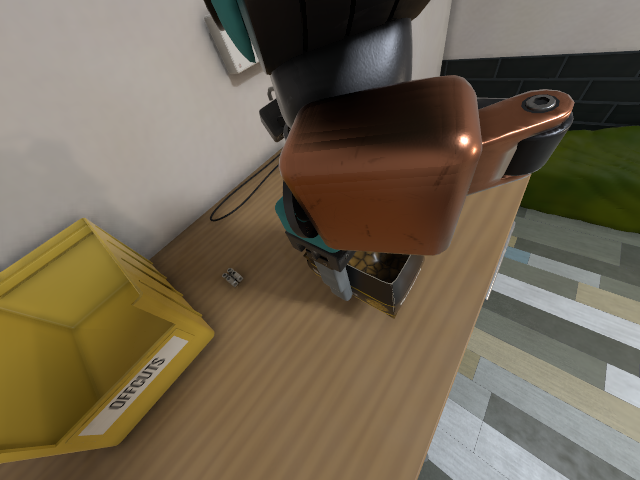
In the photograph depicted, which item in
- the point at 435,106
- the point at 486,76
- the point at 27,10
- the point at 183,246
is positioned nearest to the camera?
the point at 435,106

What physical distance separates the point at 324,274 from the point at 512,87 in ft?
5.12

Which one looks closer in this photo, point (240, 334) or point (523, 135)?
point (523, 135)

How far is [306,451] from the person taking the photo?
210 mm

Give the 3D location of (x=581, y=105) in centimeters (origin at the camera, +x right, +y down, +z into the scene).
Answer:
(120.6, -62.1, 103.5)

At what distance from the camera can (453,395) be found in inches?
32.18

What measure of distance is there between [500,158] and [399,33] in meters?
0.06

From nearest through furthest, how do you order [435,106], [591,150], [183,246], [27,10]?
1. [435,106]
2. [27,10]
3. [183,246]
4. [591,150]

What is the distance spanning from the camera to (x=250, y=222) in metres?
0.43

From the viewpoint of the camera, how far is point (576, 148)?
3.355 ft

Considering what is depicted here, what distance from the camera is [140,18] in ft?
1.02

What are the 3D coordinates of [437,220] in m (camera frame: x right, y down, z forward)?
(0.042, -0.007, 0.080)

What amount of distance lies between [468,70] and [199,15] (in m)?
1.38

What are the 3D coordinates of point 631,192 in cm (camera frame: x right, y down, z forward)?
(131.5, -20.1, 94.8)

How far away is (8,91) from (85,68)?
0.08m

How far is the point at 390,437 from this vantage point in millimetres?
202

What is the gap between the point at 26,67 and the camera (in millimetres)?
257

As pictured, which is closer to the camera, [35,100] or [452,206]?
[452,206]

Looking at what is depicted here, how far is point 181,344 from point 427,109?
31.5 cm

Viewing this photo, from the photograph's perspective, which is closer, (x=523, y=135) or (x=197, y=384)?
(x=523, y=135)

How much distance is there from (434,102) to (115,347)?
45.7 centimetres

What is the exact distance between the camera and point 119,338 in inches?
12.96

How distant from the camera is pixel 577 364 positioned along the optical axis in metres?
0.79
